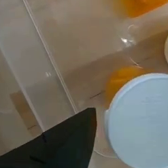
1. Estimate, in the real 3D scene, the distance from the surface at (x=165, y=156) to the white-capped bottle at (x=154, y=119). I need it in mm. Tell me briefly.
About 20 mm, straight-line.
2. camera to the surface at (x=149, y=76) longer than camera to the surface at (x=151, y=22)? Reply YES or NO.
NO
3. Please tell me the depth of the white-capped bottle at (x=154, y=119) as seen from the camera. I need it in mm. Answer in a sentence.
The depth is 101 mm.
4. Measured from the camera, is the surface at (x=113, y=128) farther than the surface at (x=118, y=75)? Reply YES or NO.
NO
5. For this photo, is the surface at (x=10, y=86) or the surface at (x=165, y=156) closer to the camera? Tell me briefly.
The surface at (x=165, y=156), it seems.
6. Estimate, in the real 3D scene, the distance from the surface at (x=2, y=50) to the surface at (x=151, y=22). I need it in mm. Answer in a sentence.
It comes to 106 mm.
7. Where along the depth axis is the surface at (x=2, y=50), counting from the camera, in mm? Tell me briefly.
Roughly 164 mm from the viewpoint.
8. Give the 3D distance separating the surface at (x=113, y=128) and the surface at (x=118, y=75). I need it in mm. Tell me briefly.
64 mm or so.
